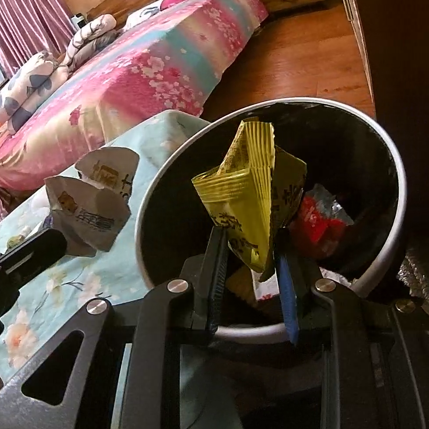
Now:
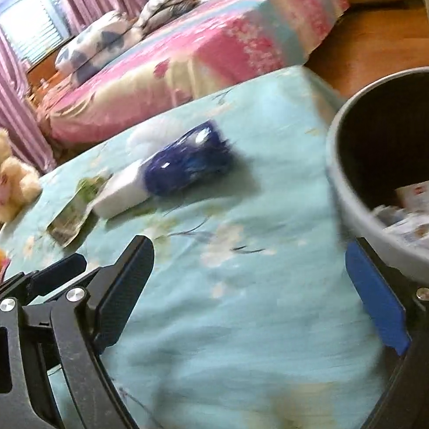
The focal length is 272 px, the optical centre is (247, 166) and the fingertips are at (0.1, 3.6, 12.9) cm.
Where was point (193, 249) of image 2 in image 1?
[74, 296]
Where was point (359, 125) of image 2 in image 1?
[179, 179]
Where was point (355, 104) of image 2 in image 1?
[177, 158]
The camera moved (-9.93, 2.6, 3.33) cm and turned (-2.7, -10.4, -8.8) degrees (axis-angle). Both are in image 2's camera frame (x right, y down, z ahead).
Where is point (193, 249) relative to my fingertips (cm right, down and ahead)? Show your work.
Match in image 1: (74, 296)
Lens distortion: too large to triangulate
Depth by eye ≈ 19.3 cm
Right of the camera ≈ -4.1 cm
Down from the camera ≈ 6.1 cm
Offset = (right, down, depth) − fingertips = (-4.1, 6.1, 19.3) − (0.1, 3.6, 12.9) = (-4.2, 2.5, 6.4) cm
Would the fingertips close on that exact spot? no
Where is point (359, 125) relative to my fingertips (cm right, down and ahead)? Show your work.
Match in image 1: (179, 179)
Lens distortion: too large to triangulate
Depth by eye ≈ 19.3 cm
Right of the camera ≈ 8.6 cm
Down from the camera ≈ -3.1 cm
Offset = (right, down, depth) − fingertips = (8.6, -3.1, 19.3) − (0.1, 3.6, 12.9) = (8.5, -6.7, 6.4) cm
Would the fingertips close on that exact spot? no
